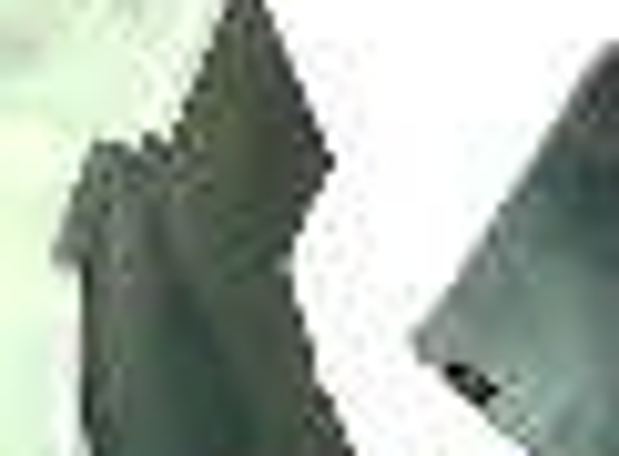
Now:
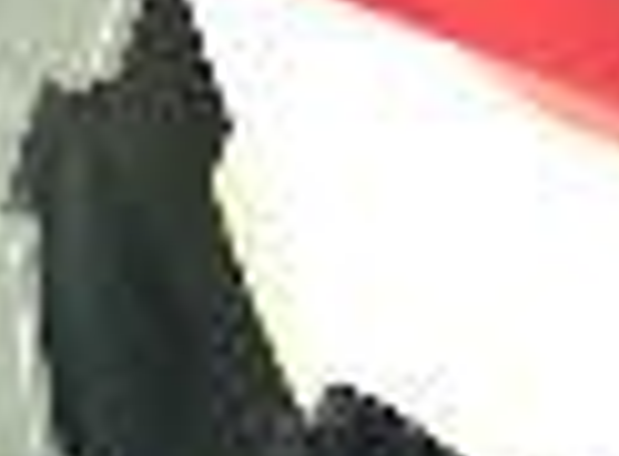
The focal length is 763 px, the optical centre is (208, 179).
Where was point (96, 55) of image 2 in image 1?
[151, 115]
